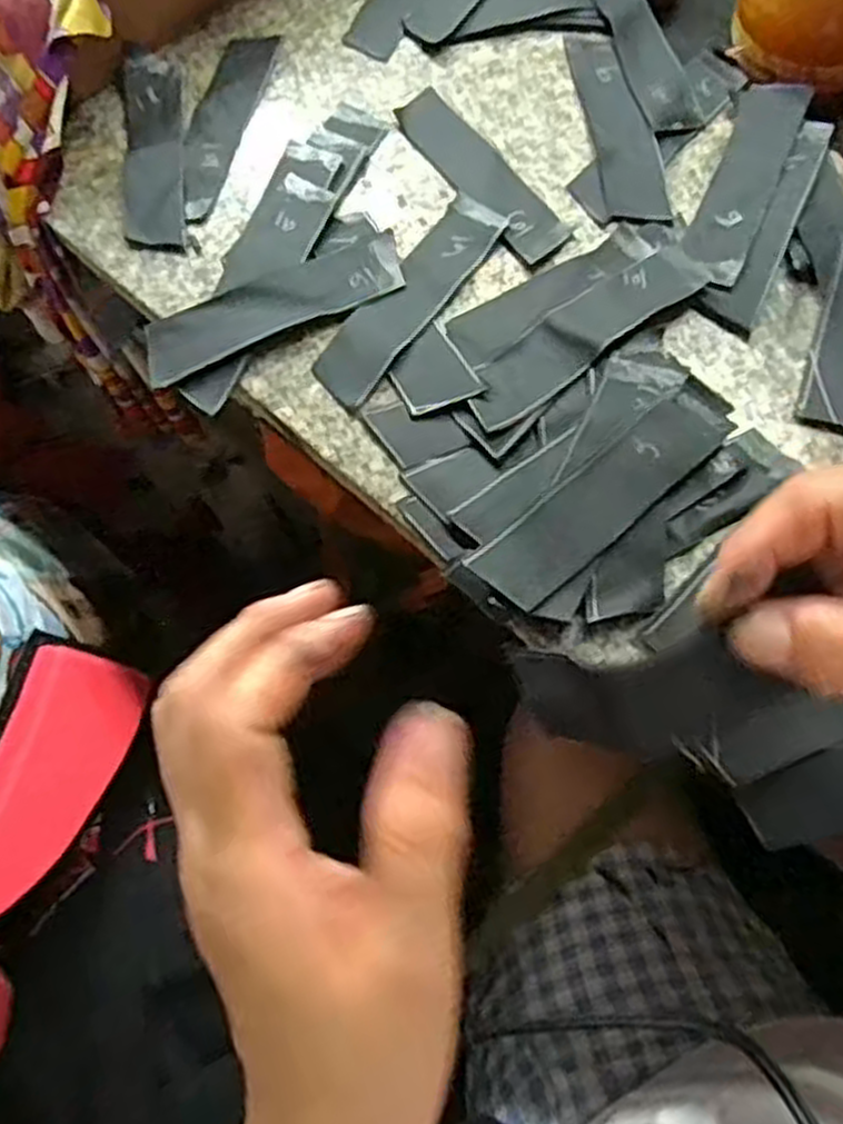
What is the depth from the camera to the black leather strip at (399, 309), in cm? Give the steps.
Edges: (486, 208), (328, 392)
Actual size parallel to the image plane ~ 10.8 cm
Size in the image = sqrt((486 - 328)**2 + (392 - 208)**2) = 243 px
Focal length ~ 880 px
Depth = focal length * actual size / size in the image = 880 * 10.8 / 243 = 39.1 cm
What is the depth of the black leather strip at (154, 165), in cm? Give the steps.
Edges: (149, 56), (155, 250)
Actual size parallel to the image plane ~ 9.6 cm
Size in the image = sqrt((155 - 149)**2 + (250 - 56)**2) = 194 px
Depth = focal length * actual size / size in the image = 880 * 9.6 / 194 = 43.5 cm
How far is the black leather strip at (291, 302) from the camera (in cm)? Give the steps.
Edges: (146, 361), (397, 254)
Actual size parallel to the image plane ~ 11.9 cm
Size in the image = sqrt((397 - 146)**2 + (361 - 254)**2) = 273 px
Depth = focal length * actual size / size in the image = 880 * 11.9 / 273 = 38.4 cm
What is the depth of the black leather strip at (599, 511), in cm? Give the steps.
Edges: (494, 591), (721, 403)
Actual size parallel to the image plane ~ 11.3 cm
Size in the image = sqrt((721 - 494)**2 + (591 - 403)**2) = 295 px
Depth = focal length * actual size / size in the image = 880 * 11.3 / 295 = 33.7 cm
